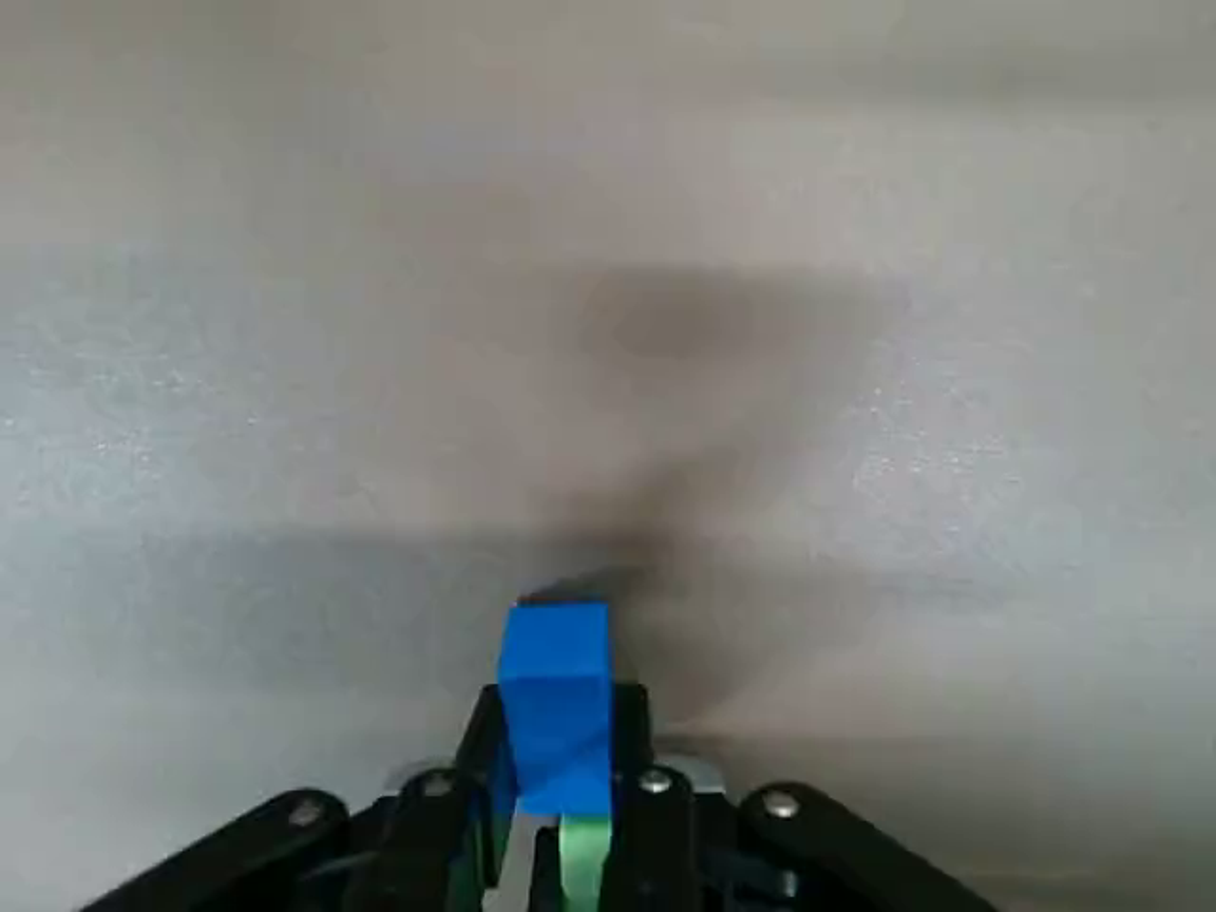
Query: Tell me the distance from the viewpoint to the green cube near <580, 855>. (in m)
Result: Maybe 0.138 metres.
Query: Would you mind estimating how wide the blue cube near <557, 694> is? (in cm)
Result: Looks like 1.8 centimetres.
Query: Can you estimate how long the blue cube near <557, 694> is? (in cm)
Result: Around 3.9 centimetres long.
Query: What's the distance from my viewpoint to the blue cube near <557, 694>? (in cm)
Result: Looks like 12.3 centimetres.
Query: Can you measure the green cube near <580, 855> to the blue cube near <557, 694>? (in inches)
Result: Around 1.5 inches, point to point.
